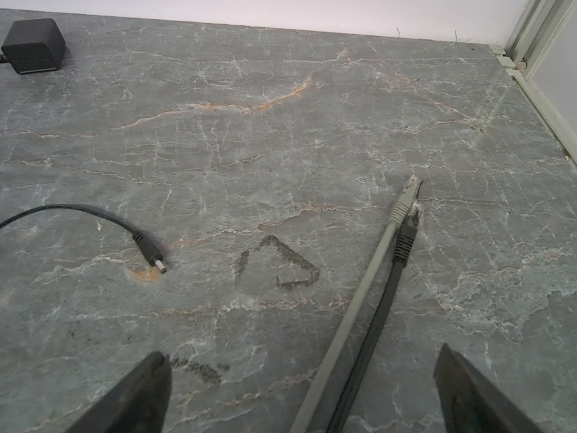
If the robot picked up the barrel plug at 154,261, which way would it have to carry it in the image to reach the grey plug at 408,196, down or up?
up
Taking the black plug at 407,237 as the fixed target, in which direction, right or left, must the barrel plug at 154,261 travel within the frame?
right
gripper needs to avoid the grey plug at 408,196 — move left or right?
left
